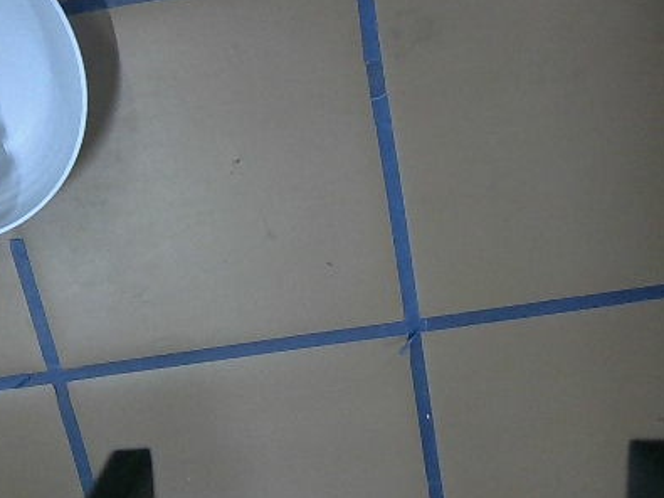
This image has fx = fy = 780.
Operator: Sideways and up-down adjustment to point the claw at the plate at (x=24, y=71)? Answer in centimetres. Count right and up as positive.
Robot: -19.7, 8.9
Operator: How much does the wrist need to advance for the fingertips to be even with the plate at (x=24, y=71)? Answer in centimetres.
Robot: 32.5
